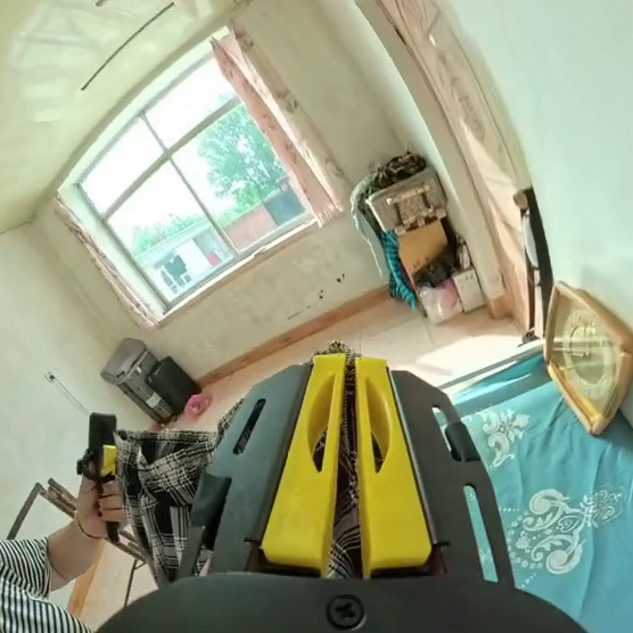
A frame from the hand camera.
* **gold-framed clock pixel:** 589,354
